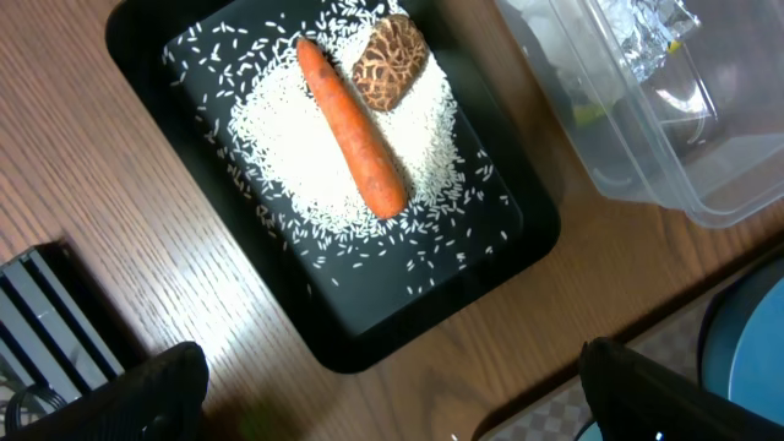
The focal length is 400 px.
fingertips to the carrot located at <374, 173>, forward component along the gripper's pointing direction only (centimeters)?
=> Approximately 17.9 centimeters.
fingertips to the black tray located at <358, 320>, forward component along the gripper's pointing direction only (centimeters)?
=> Approximately 16.4 centimeters.
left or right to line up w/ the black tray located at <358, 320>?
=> Left.
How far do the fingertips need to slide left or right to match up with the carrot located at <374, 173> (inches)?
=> 0.5 inches to the left.
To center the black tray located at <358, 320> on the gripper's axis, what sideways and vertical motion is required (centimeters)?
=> 2.7 centimeters to the left, 12.6 centimeters down.
